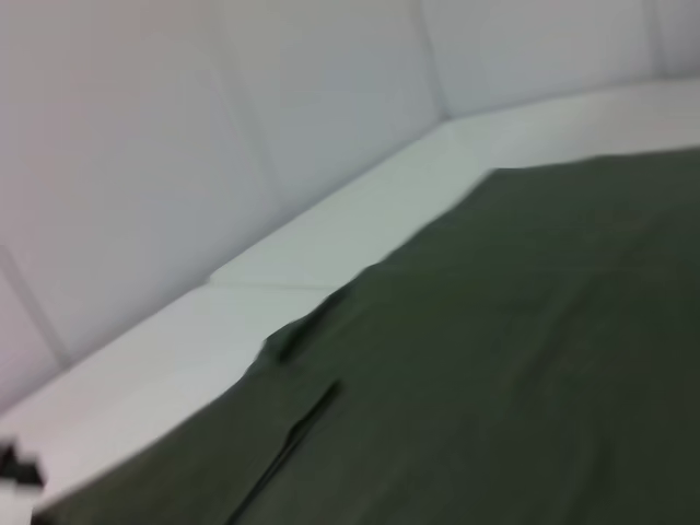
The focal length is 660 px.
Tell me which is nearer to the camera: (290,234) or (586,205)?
(586,205)

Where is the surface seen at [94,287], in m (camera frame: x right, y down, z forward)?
(-0.340, 0.030, 0.867)

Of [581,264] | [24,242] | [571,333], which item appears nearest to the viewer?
[571,333]

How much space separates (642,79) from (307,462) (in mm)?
802

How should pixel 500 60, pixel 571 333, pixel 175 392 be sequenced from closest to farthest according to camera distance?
pixel 571 333 < pixel 175 392 < pixel 500 60

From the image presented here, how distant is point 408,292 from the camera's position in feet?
2.062

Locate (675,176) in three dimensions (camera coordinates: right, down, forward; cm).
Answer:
(30.2, -8.3, 63.3)

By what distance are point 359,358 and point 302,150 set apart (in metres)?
0.592

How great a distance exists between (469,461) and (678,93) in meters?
0.693

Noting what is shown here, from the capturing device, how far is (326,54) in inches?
42.76

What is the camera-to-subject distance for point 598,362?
417 millimetres

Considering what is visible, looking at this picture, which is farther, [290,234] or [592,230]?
[290,234]

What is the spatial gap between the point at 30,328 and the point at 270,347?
1.272ft

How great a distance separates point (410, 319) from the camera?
57.5cm

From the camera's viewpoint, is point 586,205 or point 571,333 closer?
point 571,333

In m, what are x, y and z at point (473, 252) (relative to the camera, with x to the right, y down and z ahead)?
(0.116, -0.012, 0.656)

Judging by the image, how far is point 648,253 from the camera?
1.698ft

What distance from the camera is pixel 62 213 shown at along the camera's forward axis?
83.5 cm

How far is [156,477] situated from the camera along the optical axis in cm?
49.9

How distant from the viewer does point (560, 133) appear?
0.921 meters

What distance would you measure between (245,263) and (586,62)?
599 millimetres

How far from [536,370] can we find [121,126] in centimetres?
66.2

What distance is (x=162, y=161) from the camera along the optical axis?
36.09 inches
